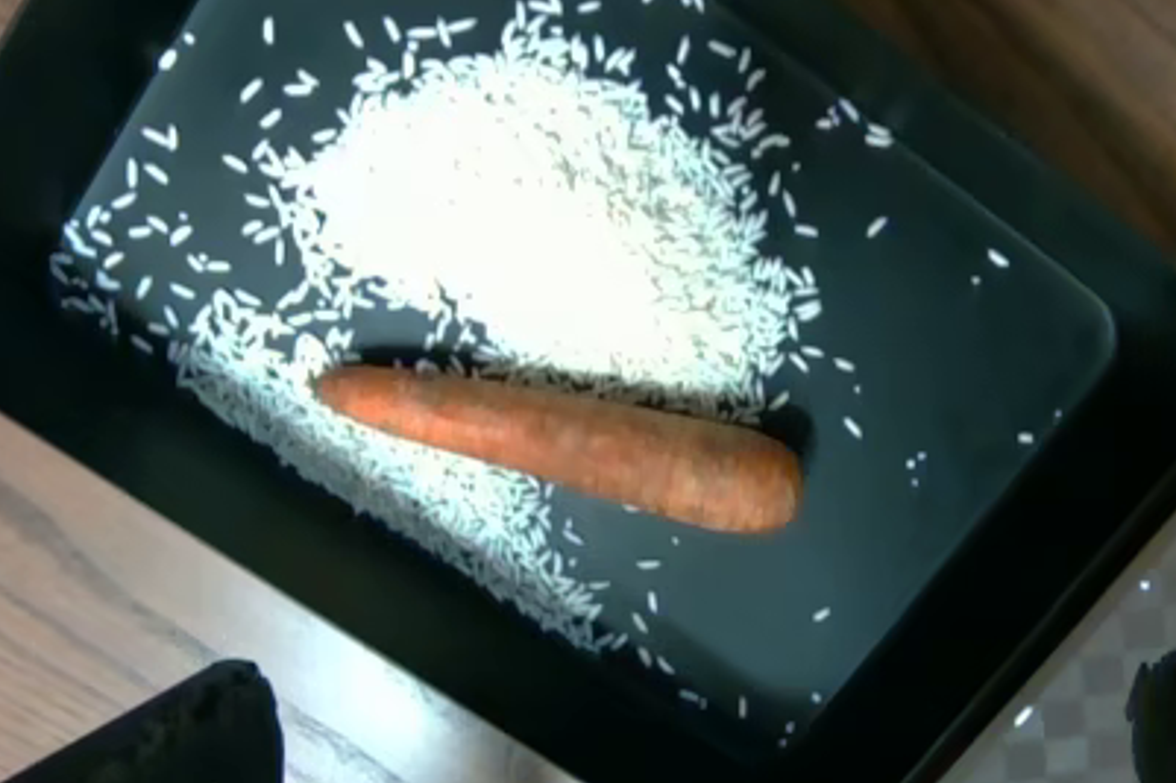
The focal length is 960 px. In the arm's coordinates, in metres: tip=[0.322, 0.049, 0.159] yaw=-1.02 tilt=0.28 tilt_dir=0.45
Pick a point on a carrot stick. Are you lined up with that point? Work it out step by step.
Carrot stick: pixel (708, 473)
Where the gripper would land: (679, 386)
Error right in the picture ≈ 0.007 m
Error up in the picture ≈ -0.019 m
Picture right, in the arm's axes = (cos(yaw), sin(yaw)) = (cos(-1.02), sin(-1.02)) = (0.523, -0.852)
Picture up, in the arm's axes = (-sin(yaw), cos(yaw)) = (0.852, 0.523)
Move = error right × picture right + error up × picture up = 0.007 × (0.523, -0.852) + (-0.019) × (0.852, 0.523) = (-0.013, -0.016) m
Target = tip + move = (0.322, 0.049) + (-0.013, -0.016) = (0.309, 0.033) m
Length of the move = √((-0.013)² + (-0.016)²) = 0.021 m
Lined up (within 0.02 m)? 0.021 ≥ 0.02, so no
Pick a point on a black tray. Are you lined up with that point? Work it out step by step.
Black tray: pixel (1066, 353)
Where the gripper would land: (679, 386)
Error right in the picture ≈ 0.105 m
Error up in the picture ≈ 0.010 m
Picture right, in the arm's axes = (cos(yaw), sin(yaw)) = (cos(-1.02), sin(-1.02)) = (0.523, -0.852)
Picture up, in the arm's axes = (-sin(yaw), cos(yaw)) = (0.852, 0.523)
Move = error right × picture right + error up × picture up = 0.105 × (0.523, -0.852) + 0.010 × (0.852, 0.523) = (0.063, -0.084) m
Target = tip + move = (0.322, 0.049) + (0.063, -0.084) = (0.385, -0.035) m
Length of the move = √(0.063² + (-0.084)²) = 0.105 m
Lined up (within 0.02 m)? 0.105 ≥ 0.02, so no
